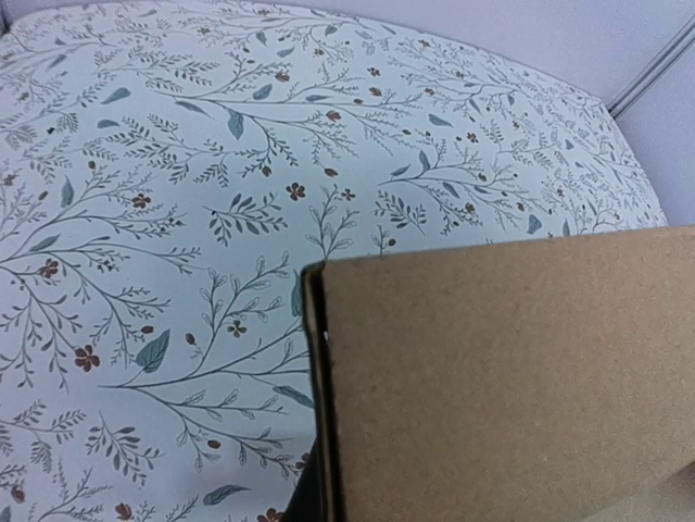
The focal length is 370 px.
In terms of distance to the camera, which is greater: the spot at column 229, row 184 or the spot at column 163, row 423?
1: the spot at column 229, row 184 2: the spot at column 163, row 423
1
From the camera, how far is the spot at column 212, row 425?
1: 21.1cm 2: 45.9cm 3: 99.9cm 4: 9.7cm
1
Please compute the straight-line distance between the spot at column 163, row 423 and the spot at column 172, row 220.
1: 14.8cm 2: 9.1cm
1
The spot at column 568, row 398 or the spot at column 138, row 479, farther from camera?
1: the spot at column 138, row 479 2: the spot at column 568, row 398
1
